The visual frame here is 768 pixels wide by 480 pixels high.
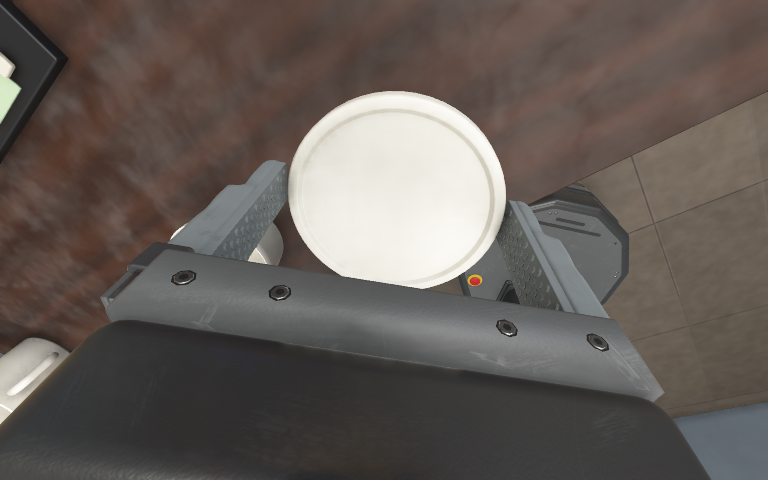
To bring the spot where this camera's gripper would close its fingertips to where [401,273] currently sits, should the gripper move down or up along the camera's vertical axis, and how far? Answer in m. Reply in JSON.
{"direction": "down", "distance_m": 0.039}

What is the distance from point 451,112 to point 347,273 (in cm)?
9.9

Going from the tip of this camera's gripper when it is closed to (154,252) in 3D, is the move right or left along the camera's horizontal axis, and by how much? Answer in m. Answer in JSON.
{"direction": "left", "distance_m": 0.067}

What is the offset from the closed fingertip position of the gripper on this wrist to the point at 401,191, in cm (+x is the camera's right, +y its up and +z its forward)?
(0.3, 0.3, -0.8)

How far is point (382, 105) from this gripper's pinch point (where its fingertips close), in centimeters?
4.6

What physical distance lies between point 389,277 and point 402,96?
9.5 cm

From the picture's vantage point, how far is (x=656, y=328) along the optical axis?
1443 mm

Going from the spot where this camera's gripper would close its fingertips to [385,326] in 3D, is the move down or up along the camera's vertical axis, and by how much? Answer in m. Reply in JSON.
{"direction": "down", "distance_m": 0.038}

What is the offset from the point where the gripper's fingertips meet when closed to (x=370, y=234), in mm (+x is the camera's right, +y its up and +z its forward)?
(-12, -17, 7)

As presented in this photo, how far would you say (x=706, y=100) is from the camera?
0.766ft

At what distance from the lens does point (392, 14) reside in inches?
8.99

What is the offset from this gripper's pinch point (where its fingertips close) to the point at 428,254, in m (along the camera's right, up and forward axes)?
(0.018, -0.028, 0.010)

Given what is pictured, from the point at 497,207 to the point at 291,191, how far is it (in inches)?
3.84

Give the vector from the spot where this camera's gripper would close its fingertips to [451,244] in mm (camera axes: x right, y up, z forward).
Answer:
(29, -23, 5)

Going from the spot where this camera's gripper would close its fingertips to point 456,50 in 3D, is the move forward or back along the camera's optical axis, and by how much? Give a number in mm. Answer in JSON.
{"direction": "forward", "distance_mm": 73}

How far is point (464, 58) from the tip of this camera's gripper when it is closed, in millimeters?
144

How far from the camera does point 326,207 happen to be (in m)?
0.163

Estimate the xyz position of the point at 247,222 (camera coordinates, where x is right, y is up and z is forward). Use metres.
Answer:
(-0.049, 0.006, 0.119)

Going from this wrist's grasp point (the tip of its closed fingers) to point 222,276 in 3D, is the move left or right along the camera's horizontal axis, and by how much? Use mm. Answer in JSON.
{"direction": "left", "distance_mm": 41}

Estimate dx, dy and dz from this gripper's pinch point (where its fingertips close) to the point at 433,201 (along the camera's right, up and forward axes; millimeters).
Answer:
(18, -2, -7)
